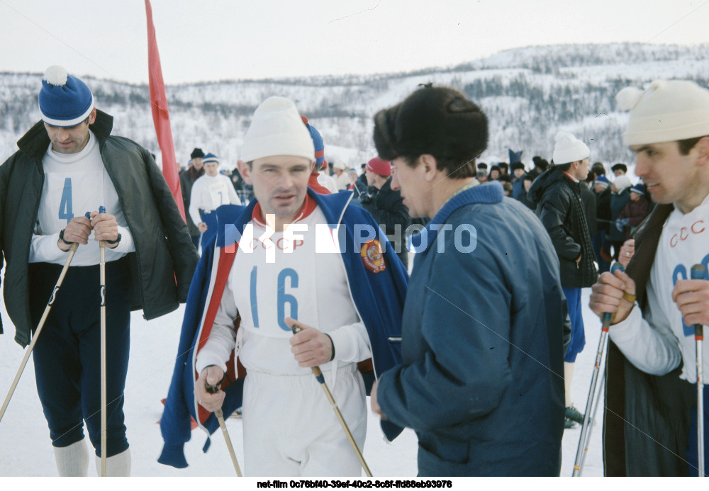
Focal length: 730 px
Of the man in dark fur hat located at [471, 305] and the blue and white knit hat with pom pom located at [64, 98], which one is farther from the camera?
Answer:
The blue and white knit hat with pom pom
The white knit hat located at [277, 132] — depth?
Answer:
7.2 feet
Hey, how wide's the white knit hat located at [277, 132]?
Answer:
0.6 feet
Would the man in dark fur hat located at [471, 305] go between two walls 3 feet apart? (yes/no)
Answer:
Yes
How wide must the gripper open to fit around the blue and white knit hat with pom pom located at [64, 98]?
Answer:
0.6 feet
